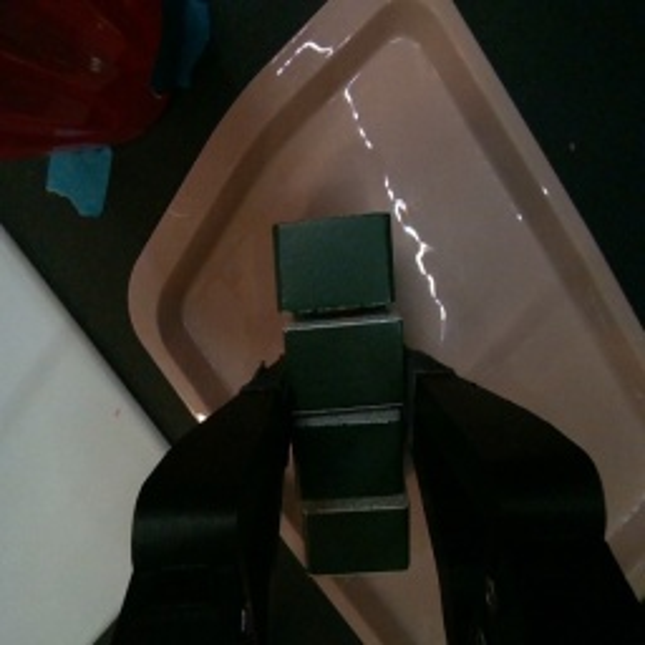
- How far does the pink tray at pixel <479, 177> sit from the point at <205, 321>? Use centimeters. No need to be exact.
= 13
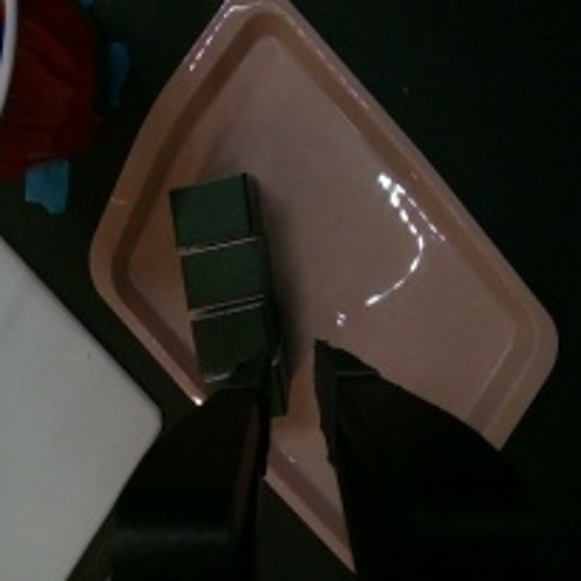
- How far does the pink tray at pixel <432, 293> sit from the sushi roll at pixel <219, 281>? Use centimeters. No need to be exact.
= 11
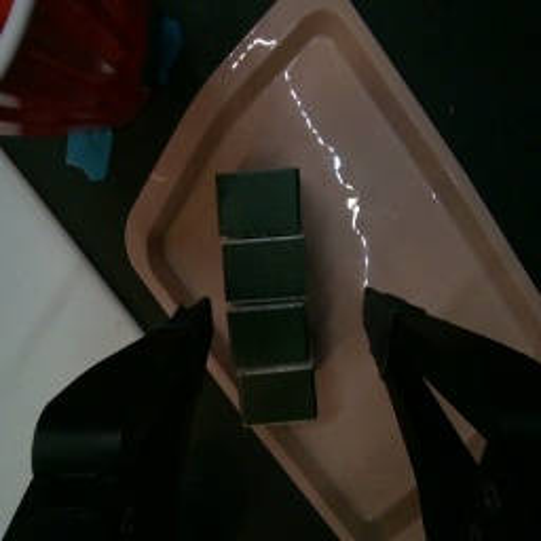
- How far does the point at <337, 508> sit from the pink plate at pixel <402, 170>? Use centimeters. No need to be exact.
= 15
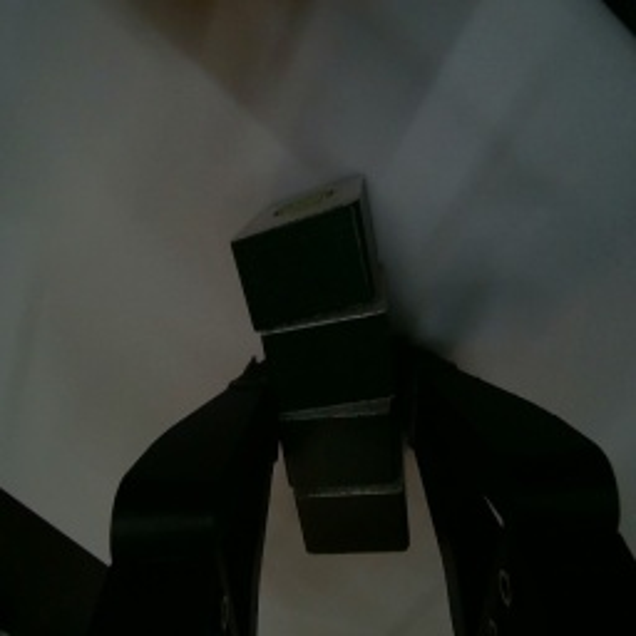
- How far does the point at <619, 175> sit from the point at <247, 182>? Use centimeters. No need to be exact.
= 12
